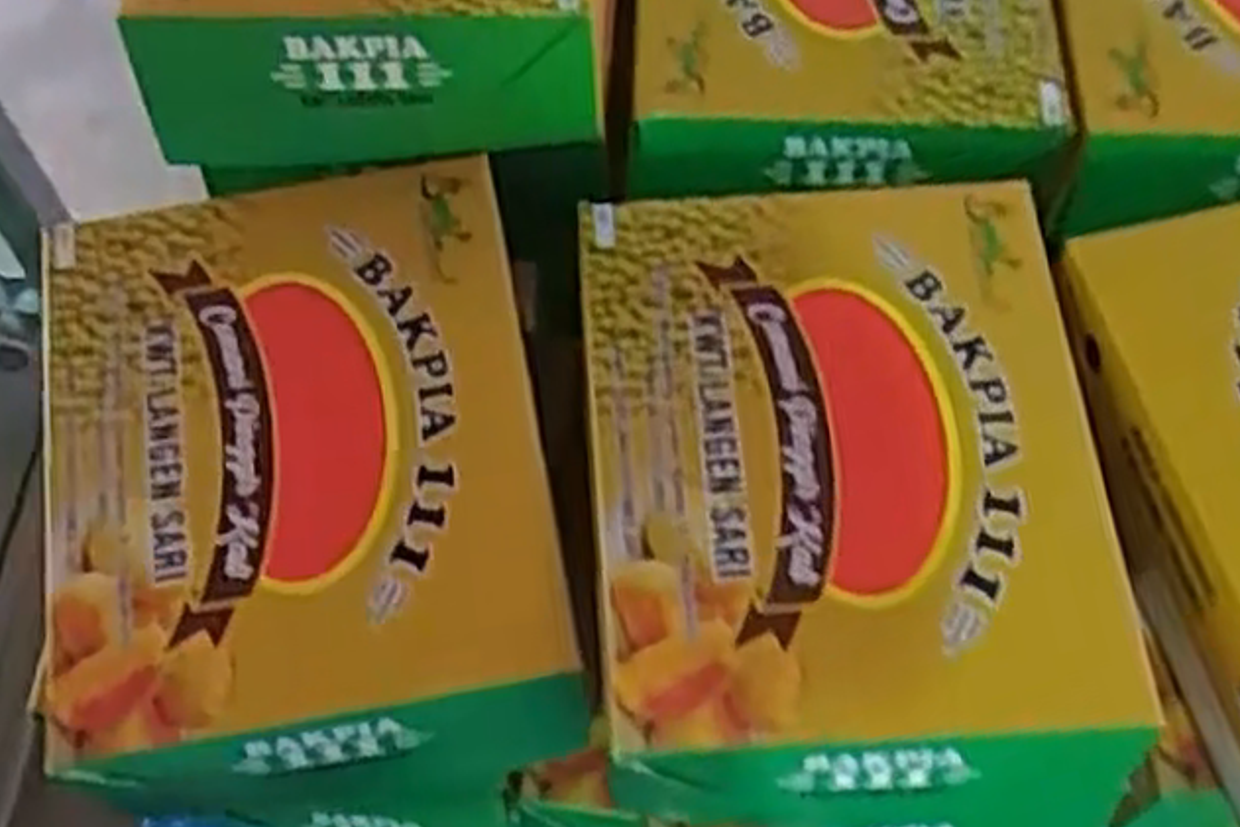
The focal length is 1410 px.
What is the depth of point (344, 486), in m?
0.352
